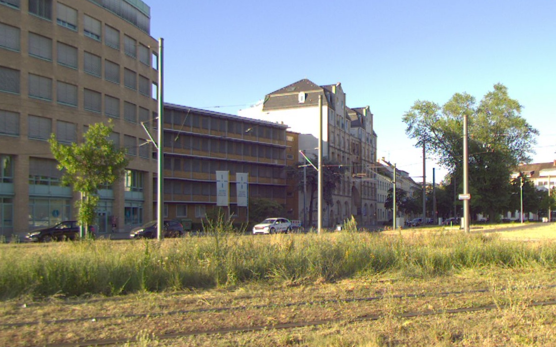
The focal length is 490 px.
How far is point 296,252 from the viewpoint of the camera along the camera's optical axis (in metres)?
11.7

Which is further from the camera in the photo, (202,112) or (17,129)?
(202,112)

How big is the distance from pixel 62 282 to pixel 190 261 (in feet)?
8.13

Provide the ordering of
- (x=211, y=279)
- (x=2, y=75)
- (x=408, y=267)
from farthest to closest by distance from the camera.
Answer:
1. (x=2, y=75)
2. (x=408, y=267)
3. (x=211, y=279)

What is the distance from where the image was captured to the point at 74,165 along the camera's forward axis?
18.4m

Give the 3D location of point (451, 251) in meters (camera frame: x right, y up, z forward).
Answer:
(4.37, -1.89, 11.91)

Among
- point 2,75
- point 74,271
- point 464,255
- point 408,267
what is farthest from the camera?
point 2,75

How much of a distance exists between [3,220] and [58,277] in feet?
129

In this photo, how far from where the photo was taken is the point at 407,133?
76.2 meters

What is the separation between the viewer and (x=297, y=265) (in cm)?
1042

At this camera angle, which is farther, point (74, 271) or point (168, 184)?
point (168, 184)

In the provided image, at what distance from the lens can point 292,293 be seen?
336 inches

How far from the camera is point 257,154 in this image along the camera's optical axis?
79209mm

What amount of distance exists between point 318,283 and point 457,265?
13.3 feet

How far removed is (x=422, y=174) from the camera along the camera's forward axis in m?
66.3

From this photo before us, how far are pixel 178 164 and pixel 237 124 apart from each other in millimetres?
12149

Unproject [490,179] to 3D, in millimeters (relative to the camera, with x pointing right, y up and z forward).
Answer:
(32970, -875, 73678)

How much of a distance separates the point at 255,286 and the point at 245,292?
464 millimetres

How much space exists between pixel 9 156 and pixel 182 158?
1081 inches

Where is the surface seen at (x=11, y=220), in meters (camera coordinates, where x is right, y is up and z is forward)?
(-22.74, -3.98, 43.81)

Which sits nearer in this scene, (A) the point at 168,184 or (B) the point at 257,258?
(B) the point at 257,258

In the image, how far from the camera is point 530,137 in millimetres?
75774

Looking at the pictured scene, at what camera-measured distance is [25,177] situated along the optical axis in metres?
44.4
